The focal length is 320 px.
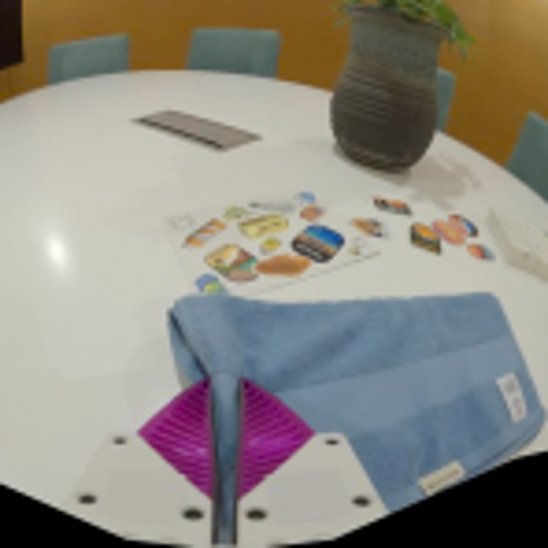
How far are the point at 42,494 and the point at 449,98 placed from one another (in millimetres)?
1610

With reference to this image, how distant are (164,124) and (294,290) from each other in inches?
20.21

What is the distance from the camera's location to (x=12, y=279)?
256mm

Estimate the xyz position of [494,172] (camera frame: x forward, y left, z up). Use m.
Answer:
(0.706, -0.626, 0.265)

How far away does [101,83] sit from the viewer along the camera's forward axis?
1.073 m

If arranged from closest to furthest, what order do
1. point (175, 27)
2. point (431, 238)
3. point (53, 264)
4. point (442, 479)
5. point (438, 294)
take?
point (442, 479) < point (53, 264) < point (438, 294) < point (431, 238) < point (175, 27)

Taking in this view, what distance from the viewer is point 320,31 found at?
215.8 centimetres

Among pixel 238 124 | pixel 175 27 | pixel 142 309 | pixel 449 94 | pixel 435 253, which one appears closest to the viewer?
pixel 142 309

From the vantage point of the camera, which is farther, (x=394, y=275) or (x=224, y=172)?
(x=224, y=172)

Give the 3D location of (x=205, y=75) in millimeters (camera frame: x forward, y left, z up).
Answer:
(1157, 264, 831)

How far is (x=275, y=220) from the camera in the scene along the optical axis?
1.252ft

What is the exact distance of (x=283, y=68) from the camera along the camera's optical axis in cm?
248.7

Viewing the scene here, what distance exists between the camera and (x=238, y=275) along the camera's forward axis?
30.6cm

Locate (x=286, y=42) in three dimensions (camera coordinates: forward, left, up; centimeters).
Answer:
(231.2, -18.6, 201.0)

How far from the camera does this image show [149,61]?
2470 millimetres

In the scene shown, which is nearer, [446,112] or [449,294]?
[449,294]

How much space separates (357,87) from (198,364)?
474 millimetres

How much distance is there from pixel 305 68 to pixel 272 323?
287.1 cm

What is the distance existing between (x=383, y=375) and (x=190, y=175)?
0.374 metres

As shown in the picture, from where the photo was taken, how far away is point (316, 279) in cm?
31.6

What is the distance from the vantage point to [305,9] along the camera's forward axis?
2050 mm

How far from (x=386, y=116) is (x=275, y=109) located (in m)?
0.427

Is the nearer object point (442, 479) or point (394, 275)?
point (442, 479)
